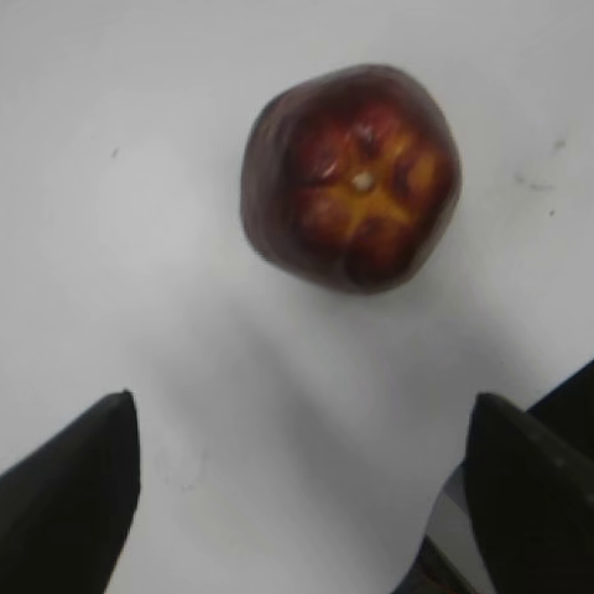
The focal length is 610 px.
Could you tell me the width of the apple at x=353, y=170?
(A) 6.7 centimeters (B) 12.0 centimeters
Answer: (A) 6.7 centimeters
